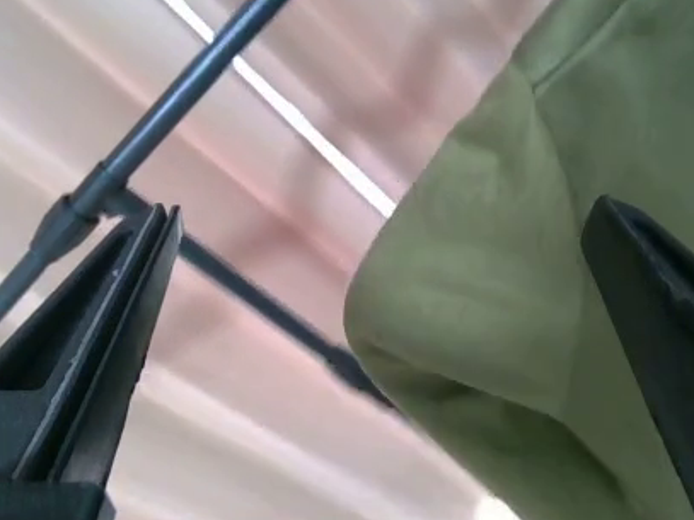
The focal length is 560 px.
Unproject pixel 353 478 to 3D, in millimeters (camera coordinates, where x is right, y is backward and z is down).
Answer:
(12, -1029, 394)

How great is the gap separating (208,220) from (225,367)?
0.238 m

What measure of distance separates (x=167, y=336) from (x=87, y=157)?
27.0cm

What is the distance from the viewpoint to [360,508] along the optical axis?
108.1 centimetres

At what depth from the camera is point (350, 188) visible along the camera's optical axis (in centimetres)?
71.6

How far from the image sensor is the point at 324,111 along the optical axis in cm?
66.2

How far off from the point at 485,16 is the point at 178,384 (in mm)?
643

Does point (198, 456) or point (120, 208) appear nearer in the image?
point (120, 208)

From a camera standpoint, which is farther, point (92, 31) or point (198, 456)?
point (198, 456)

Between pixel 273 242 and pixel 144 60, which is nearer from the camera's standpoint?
pixel 144 60

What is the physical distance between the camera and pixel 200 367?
814mm

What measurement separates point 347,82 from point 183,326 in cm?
39.5

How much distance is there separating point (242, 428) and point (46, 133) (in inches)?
20.61

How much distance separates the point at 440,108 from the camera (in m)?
0.714

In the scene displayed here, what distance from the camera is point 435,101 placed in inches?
27.92

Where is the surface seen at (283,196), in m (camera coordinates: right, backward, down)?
(-0.082, -0.727, -0.082)

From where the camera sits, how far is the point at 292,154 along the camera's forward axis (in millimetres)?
679

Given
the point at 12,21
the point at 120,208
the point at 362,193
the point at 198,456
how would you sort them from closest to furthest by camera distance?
the point at 120,208
the point at 12,21
the point at 362,193
the point at 198,456

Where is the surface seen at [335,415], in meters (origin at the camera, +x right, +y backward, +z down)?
(-0.020, -0.944, 0.257)

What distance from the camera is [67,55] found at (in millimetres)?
594

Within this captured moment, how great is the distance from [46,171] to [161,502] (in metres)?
0.599

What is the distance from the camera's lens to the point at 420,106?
2.343ft

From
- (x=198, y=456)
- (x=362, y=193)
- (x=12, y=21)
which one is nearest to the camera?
(x=12, y=21)
